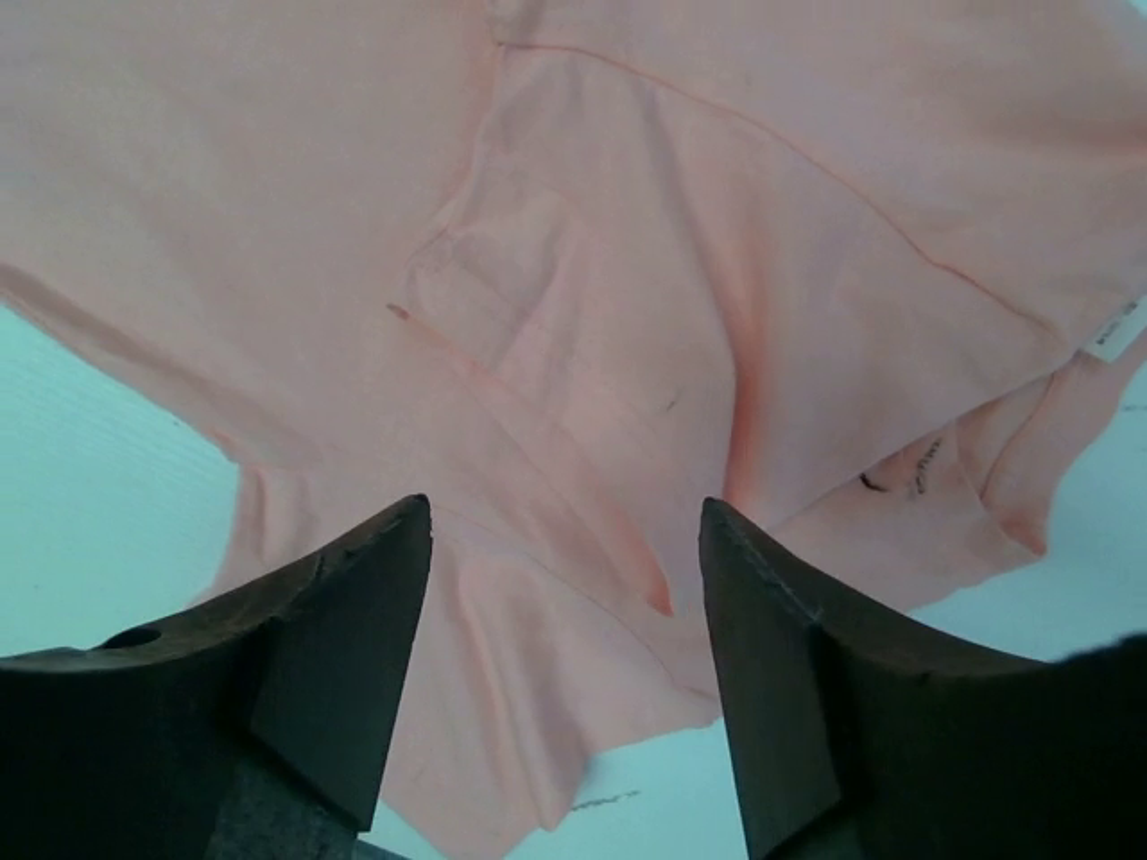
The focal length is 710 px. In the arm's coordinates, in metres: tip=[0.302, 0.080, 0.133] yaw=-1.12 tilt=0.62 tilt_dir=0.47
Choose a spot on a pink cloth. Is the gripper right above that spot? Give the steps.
Pink cloth: pixel (576, 269)
Going straight down, the gripper lands at: (583, 393)
Error right in the picture ≈ -0.002 m
Error up in the picture ≈ 0.046 m
Picture right, in the arm's axes = (cos(yaw), sin(yaw)) = (cos(-1.12), sin(-1.12)) = (0.436, -0.900)
Picture up, in the arm's axes = (-sin(yaw), cos(yaw)) = (0.900, 0.436)
Move = error right * picture right + error up * picture up = -0.002 * (0.436, -0.900) + 0.046 * (0.900, 0.436) = (0.041, 0.022) m
Target = tip + move = (0.302, 0.080) + (0.041, 0.022) = (0.343, 0.102) m
Distance to move = sqrt(0.041^2 + 0.022^2) = 0.047 m
Lined up (within 0.02 m)? 0.047 >= 0.02, so no
